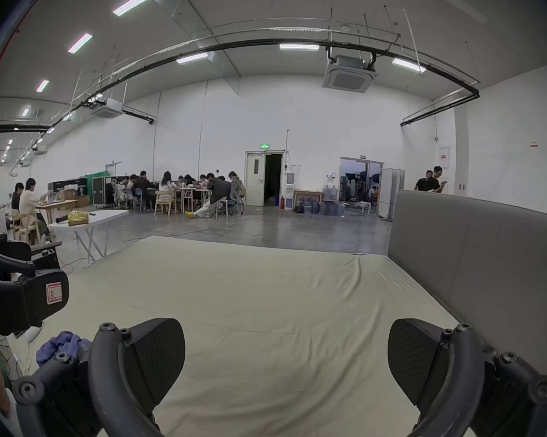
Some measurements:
How far away from the viewer does the spot at pixel (x=292, y=198) sit? ~6.85 metres
Estimate depth: the spot at pixel (x=300, y=164). ~6.89 metres
More than 3 metres between the camera and the spot at pixel (x=287, y=123)? yes
For this image, determine the depth of the spot at pixel (x=243, y=174). ~7.19 metres
does the spot at pixel (x=386, y=211) sit closer to the lens than the spot at pixel (x=191, y=170) does yes
Where along the depth axis is the spot at pixel (x=149, y=128), counting from the camera? ~7.27 metres
